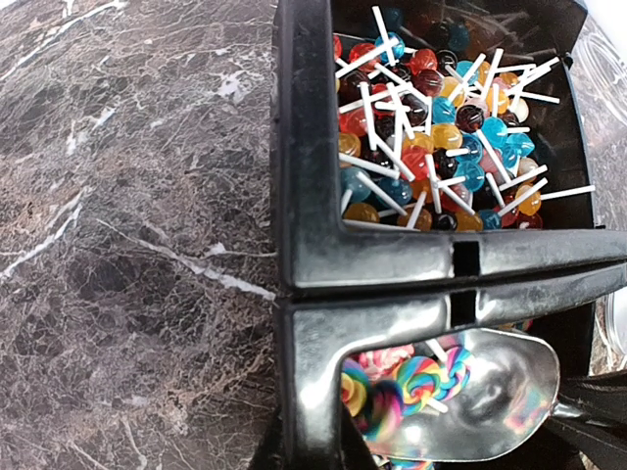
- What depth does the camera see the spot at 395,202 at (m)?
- Around 0.124 meters.
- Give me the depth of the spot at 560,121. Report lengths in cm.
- Around 13.7 centimeters.
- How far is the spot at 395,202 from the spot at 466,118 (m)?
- Around 0.058 meters.
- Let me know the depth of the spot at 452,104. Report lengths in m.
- Around 0.137 meters.
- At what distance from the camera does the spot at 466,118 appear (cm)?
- Around 13.5 centimeters.
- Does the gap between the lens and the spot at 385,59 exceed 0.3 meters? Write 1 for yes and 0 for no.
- 0
